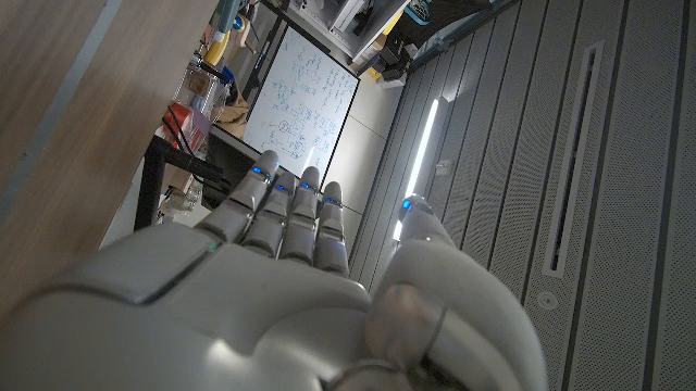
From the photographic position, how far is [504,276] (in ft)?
4.319

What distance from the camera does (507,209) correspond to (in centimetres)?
142.9

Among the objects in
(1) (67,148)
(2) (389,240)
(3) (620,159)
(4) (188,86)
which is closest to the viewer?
(1) (67,148)

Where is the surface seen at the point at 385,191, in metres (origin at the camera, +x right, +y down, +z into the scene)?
(0.431, -0.092, 2.464)

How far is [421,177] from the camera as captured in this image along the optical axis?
2.036 m

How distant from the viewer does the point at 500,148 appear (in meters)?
1.596

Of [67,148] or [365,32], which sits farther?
[365,32]

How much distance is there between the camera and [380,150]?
2.754 metres

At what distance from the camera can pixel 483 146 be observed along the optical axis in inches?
67.29

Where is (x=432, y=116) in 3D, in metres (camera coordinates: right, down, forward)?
(0.778, -0.685, 2.110)

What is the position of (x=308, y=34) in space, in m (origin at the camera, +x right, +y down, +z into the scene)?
(-0.303, -1.337, 2.085)

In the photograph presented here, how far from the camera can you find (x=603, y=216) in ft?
3.534

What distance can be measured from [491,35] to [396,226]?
5.534 feet

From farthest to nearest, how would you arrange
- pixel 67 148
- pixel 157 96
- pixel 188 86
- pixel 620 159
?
1. pixel 620 159
2. pixel 188 86
3. pixel 157 96
4. pixel 67 148

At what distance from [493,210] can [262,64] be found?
1.977m

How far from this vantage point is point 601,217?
1.079 metres

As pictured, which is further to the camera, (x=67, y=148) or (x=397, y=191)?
(x=397, y=191)

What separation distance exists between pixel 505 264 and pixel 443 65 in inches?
75.55

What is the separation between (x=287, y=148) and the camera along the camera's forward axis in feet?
6.715

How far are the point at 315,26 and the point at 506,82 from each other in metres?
1.648

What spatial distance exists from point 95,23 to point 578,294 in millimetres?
1588

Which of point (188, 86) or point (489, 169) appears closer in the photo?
point (188, 86)

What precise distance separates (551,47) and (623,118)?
0.700 meters
